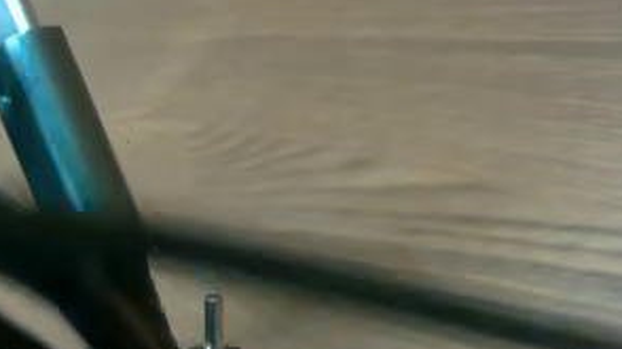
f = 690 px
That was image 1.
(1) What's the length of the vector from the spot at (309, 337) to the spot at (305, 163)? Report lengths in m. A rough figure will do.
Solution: 0.13 metres.
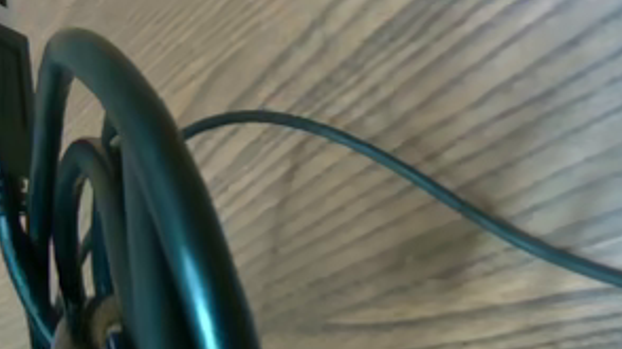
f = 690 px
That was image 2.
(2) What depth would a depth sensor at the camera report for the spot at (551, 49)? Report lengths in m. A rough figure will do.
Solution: 0.20 metres.
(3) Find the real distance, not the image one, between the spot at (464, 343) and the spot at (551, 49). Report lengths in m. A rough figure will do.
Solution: 0.09 metres.
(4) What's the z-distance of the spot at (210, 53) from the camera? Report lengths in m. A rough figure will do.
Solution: 0.31 metres.
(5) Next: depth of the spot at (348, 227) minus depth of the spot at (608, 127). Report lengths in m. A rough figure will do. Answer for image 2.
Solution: 0.06 metres.
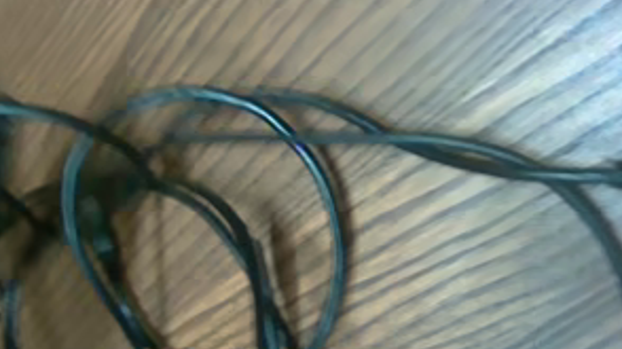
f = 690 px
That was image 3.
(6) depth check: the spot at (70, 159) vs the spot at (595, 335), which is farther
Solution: The spot at (70, 159).
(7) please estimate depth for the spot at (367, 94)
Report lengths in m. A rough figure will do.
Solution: 0.25 metres.
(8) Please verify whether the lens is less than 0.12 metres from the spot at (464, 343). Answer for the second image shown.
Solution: No.
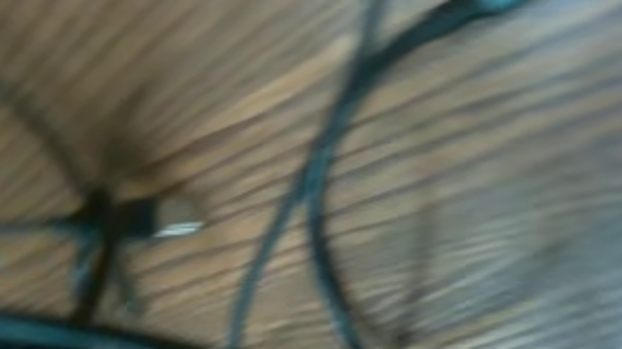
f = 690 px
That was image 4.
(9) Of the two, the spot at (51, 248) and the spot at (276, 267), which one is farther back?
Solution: The spot at (51, 248).
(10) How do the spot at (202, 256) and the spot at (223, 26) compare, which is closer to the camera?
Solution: The spot at (223, 26).
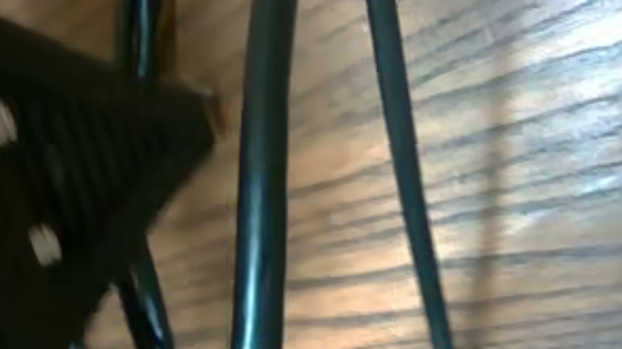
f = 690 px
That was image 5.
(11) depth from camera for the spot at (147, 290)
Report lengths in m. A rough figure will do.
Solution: 0.18 metres.
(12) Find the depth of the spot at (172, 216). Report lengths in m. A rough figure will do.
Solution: 0.18 metres.
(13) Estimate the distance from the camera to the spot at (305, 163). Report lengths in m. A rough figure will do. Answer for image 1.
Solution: 0.46 metres.
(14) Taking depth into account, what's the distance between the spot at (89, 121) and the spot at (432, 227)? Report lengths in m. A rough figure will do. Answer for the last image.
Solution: 0.07 metres.
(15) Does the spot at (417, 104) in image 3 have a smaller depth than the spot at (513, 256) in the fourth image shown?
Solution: No.
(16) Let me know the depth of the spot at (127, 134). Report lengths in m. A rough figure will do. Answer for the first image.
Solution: 0.63 metres.
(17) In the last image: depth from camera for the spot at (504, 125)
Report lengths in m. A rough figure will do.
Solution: 0.14 metres.
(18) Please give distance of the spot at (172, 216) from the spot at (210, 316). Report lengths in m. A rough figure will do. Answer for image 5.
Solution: 0.03 metres.
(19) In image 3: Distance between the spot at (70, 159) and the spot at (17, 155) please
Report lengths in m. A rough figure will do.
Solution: 0.04 metres.
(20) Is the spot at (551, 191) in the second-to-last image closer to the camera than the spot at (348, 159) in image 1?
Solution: Yes.
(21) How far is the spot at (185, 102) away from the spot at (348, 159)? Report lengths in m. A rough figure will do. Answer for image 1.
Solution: 0.22 metres.
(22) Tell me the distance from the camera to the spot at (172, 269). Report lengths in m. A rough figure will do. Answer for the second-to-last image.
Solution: 0.24 metres.
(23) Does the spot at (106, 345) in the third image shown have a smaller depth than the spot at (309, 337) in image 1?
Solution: Yes.
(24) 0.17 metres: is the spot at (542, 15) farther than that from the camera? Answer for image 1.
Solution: Yes.
